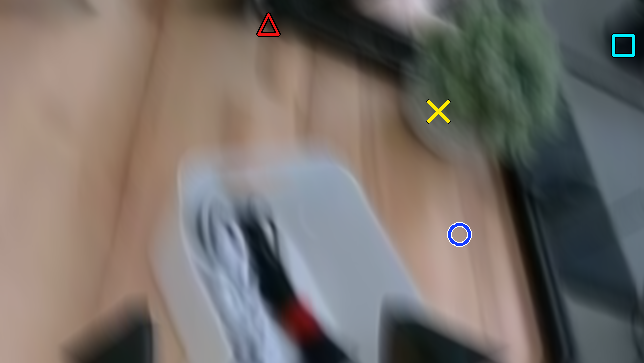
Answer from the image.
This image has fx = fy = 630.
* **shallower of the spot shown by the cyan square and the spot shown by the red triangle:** spot shown by the red triangle
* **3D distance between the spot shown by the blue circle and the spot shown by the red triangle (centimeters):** 28.1
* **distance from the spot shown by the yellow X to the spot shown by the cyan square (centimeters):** 336.8
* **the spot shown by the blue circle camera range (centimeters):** 61.0
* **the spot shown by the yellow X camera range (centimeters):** 60.9
